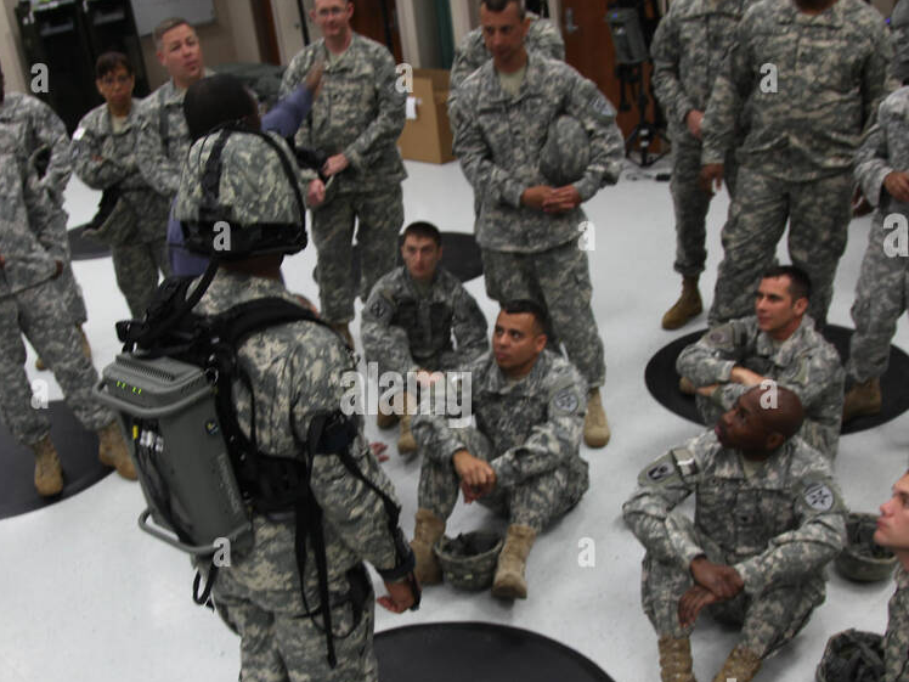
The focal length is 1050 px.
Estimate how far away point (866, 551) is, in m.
3.266
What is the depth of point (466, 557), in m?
3.529
